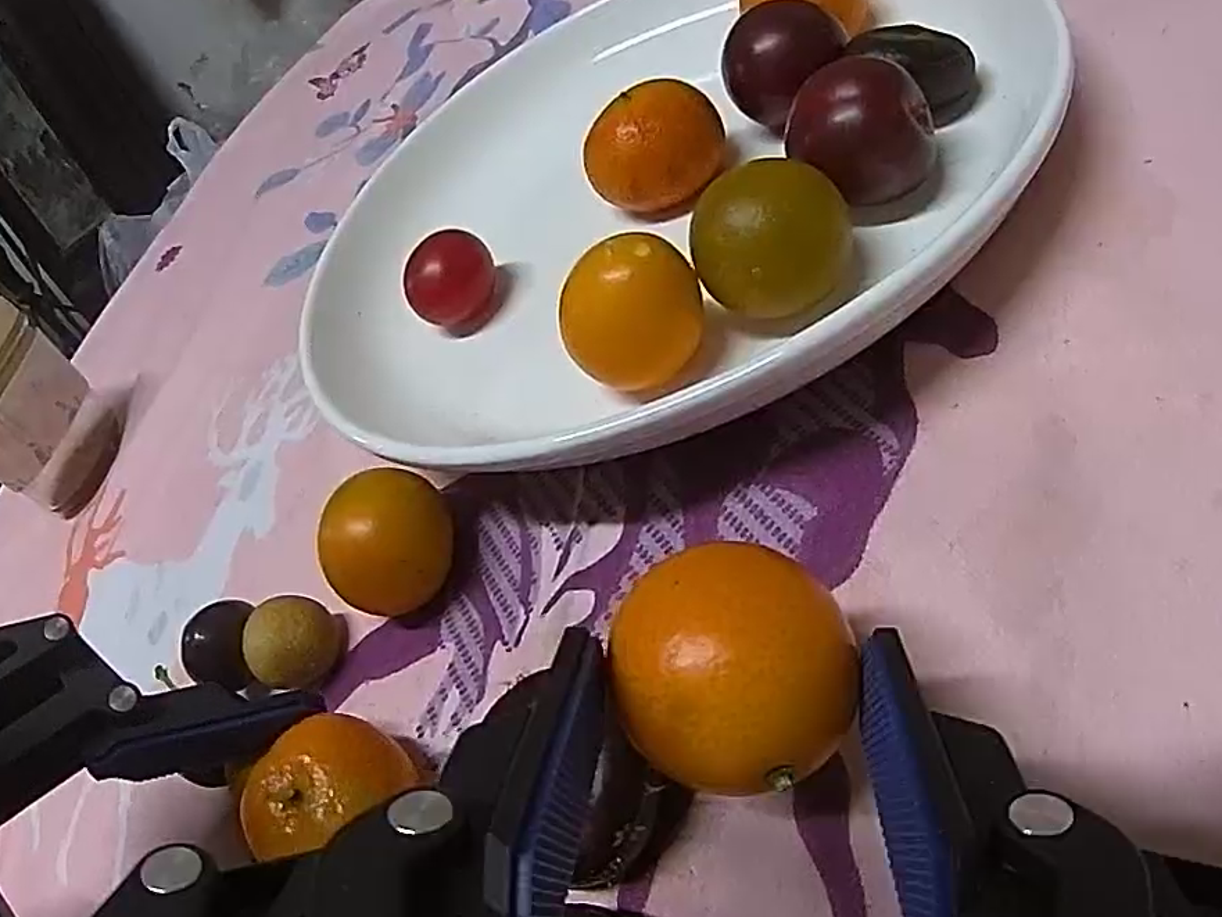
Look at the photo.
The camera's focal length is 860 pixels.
<question>Relative position in the image: is the orange seen at (731, 659) right or left of the dark wrinkled fruit seen at (939, 65)?</question>
<answer>Left.</answer>
<question>Horizontally, relative to the white plate seen at (493, 165), is the dark wrinkled fruit seen at (939, 65) left or right in the picture?</question>
<answer>Right.</answer>
<question>On screen, must the orange seen at (731, 659) move down or up to reach the white plate seen at (493, 165)?</question>
<answer>Up.</answer>
<question>Which way, up or down in the image, would the dark wrinkled fruit seen at (939, 65) have to slide to end up at the orange seen at (731, 659)?</question>
<answer>Down.</answer>
<question>The dark wrinkled fruit seen at (939, 65) is staying where it is; to get the orange seen at (731, 659) there, must it go farther from the camera or closer to it?</question>
<answer>Farther.</answer>
<question>i need to know: does the dark wrinkled fruit seen at (939, 65) go farther from the camera or closer to the camera when it's moved to the white plate seen at (493, 165)?</question>
<answer>Farther.</answer>
